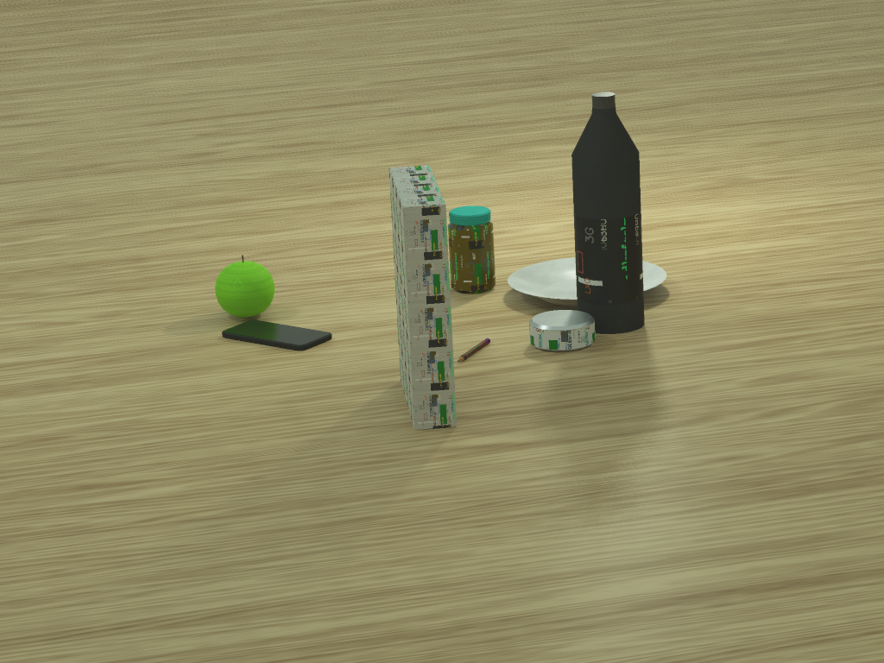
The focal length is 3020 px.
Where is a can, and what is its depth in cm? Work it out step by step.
Position in the image: (562, 331)
Edge pixels: (529, 331), (594, 331)
Apparent size = 594 - 529 = 65 px
True size ≈ 8.3 cm
Distance from the camera = focal length × true size / apparent size = 3020 × 8.3 / 65 = 385.6 cm
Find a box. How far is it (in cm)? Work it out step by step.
Position in the image: (423, 297)
Edge pixels: (416, 165), (430, 428)
Apparent size = √((430 - 416)² + (428 - 165)²) = 263 px
True size ≈ 33.3 cm
Distance from the camera = focal length × true size / apparent size = 3020 × 33.3 / 263 = 382.4 cm
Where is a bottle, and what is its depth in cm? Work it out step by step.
Position in the image: (608, 222)
Edge pixels: (603, 92), (611, 333)
Apparent size = √((611 - 603)² + (333 - 92)²) = 241 px
True size ≈ 31.6 cm
Distance from the camera = focal length × true size / apparent size = 3020 × 31.6 / 241 = 396.0 cm
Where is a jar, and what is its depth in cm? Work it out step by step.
Position in the image: (471, 249)
Edge pixels: (469, 206), (473, 293)
Apparent size = √((473 - 469)² + (293 - 206)²) = 87 px
True size ≈ 12.0 cm
Distance from the camera = focal length × true size / apparent size = 3020 × 12.0 / 87 = 416.6 cm
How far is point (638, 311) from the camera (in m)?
3.969
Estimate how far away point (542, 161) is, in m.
4.923
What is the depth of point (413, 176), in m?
3.679
